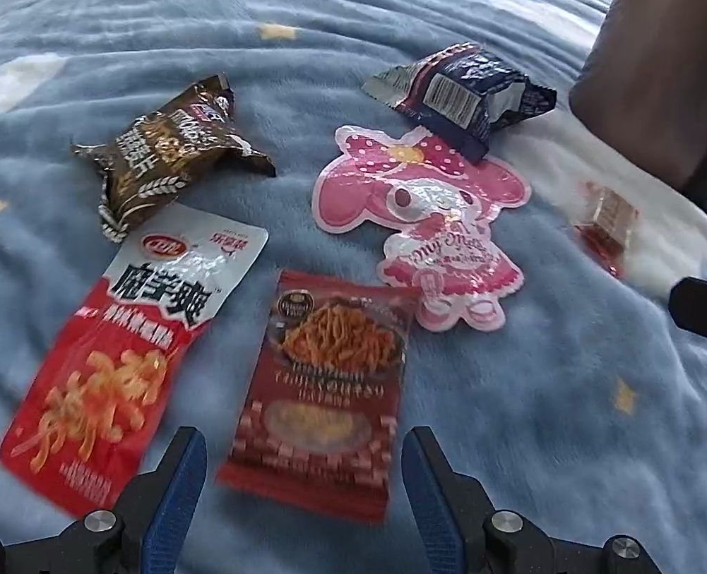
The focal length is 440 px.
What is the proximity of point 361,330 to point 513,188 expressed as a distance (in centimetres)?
11.4

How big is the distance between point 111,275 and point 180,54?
0.600 feet

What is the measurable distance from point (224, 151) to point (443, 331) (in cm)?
11.9

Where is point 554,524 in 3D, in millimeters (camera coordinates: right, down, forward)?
(77, 84, 130)

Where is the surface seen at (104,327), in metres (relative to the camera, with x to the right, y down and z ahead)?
(-0.099, 0.015, 0.152)

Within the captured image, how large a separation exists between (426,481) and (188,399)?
91 millimetres

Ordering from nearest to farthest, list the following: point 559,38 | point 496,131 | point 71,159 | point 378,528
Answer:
1. point 378,528
2. point 71,159
3. point 496,131
4. point 559,38

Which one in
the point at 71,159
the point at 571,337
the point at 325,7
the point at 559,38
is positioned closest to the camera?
the point at 571,337

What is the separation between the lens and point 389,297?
16.7 centimetres

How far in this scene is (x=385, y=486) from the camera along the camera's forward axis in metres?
0.127

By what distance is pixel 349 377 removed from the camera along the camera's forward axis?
146 millimetres

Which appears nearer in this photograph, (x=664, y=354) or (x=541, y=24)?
(x=664, y=354)

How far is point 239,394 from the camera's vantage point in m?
0.146

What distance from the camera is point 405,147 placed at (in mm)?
217

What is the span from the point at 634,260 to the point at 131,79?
323mm

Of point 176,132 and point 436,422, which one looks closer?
point 436,422

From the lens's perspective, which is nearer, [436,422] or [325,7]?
[436,422]

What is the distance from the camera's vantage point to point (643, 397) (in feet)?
0.519

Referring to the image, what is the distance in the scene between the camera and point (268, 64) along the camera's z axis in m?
0.247

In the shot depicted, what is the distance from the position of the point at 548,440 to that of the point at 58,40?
49.5cm

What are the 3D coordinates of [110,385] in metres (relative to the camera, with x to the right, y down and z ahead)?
(-0.090, 0.036, 0.140)

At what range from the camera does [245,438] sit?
5.29 inches

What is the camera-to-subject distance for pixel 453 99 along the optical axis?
0.699 ft
